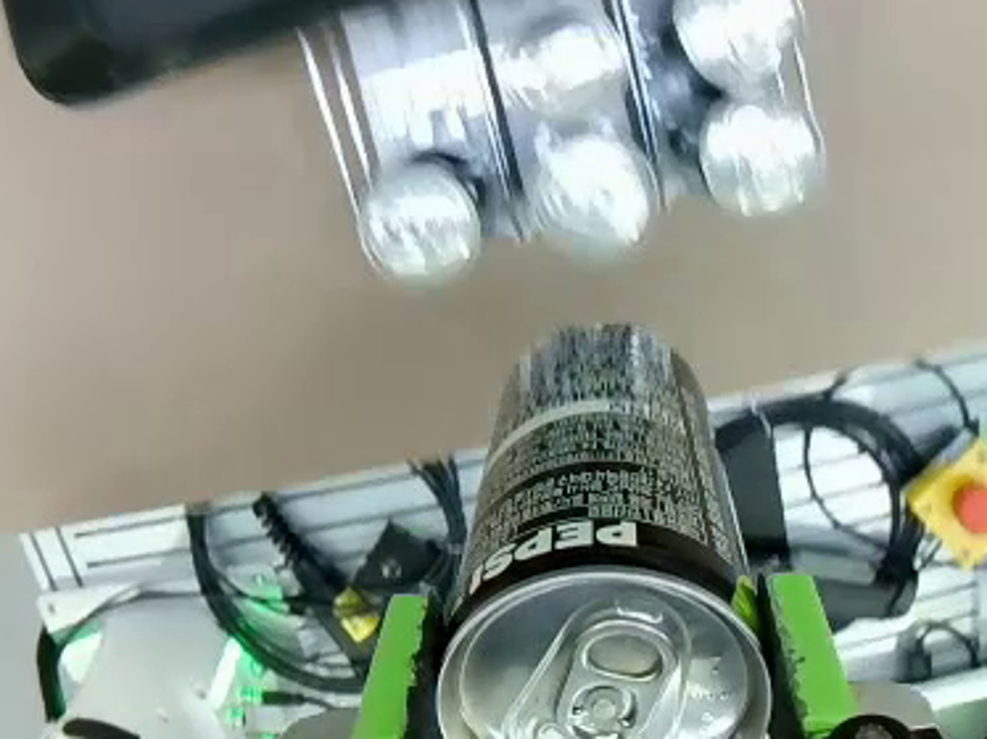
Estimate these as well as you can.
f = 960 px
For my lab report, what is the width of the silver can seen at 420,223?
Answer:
roughly 5.3 centimeters
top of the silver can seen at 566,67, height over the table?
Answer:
Its top is 14.6 centimeters up.
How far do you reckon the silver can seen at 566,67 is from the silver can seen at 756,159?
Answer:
Estimated: 8.5 centimeters.
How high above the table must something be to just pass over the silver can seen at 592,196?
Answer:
Its top is 14.5 centimeters up.
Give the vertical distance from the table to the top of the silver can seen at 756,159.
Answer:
It reaches 14.5 centimeters.
